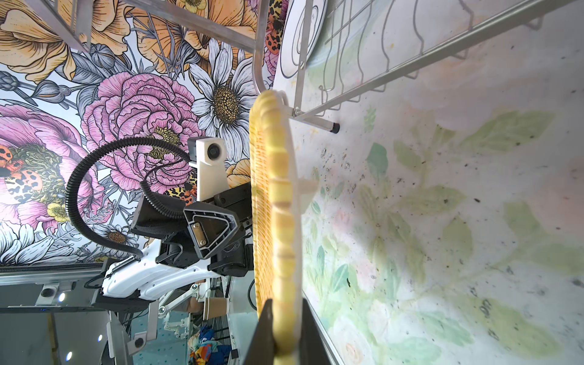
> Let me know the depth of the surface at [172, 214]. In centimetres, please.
30.8 cm
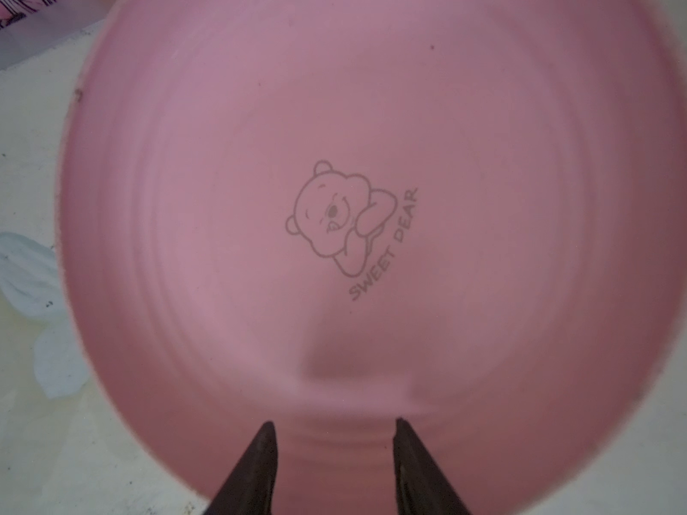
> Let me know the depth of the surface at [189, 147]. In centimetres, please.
12.1 cm
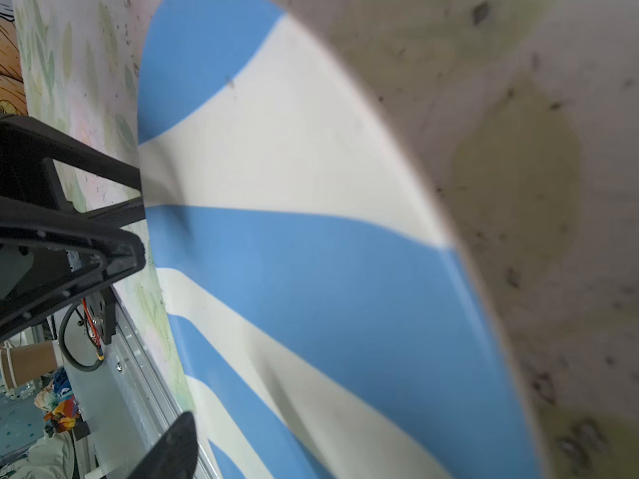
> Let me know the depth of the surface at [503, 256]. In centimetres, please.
7.2 cm
